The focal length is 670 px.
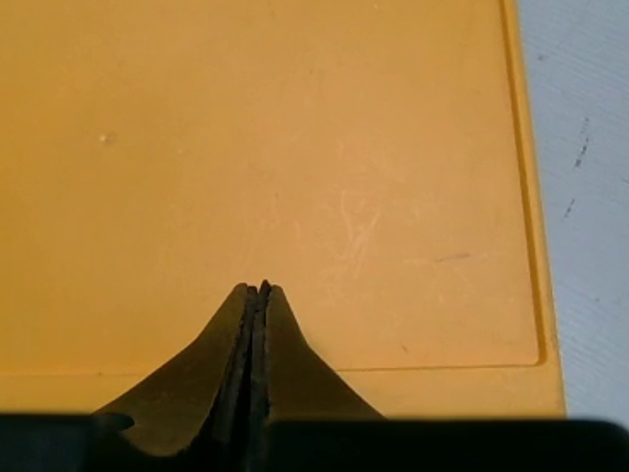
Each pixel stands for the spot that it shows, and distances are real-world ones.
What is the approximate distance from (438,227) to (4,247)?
119mm

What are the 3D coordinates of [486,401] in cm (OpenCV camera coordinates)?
(3.9, 3.8, 15.5)

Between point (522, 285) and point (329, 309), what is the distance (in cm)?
4.7

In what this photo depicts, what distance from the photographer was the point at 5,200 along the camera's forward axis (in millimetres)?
188

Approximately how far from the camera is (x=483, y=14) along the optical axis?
0.182 meters

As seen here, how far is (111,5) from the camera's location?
201mm

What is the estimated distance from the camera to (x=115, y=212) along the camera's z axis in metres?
0.182

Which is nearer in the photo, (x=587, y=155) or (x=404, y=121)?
(x=404, y=121)

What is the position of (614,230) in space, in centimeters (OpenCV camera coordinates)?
(17.4, -0.3, 39.4)

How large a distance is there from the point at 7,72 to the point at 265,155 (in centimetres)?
8.8

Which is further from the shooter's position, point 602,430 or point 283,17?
point 283,17

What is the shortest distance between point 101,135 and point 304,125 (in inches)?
2.33

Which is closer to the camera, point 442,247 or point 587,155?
point 442,247

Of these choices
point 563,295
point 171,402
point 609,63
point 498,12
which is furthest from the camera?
point 609,63

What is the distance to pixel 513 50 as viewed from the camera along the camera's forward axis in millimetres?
176

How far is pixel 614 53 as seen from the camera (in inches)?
16.61

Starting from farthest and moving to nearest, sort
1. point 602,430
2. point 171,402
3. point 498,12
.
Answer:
point 498,12 → point 171,402 → point 602,430

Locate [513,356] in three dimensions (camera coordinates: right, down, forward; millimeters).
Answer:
(47, 28, 159)

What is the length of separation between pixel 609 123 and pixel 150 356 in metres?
0.342

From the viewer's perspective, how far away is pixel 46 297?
178 mm

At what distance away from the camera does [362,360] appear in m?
0.162

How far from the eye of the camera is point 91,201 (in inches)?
7.25

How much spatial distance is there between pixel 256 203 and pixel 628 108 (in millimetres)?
320
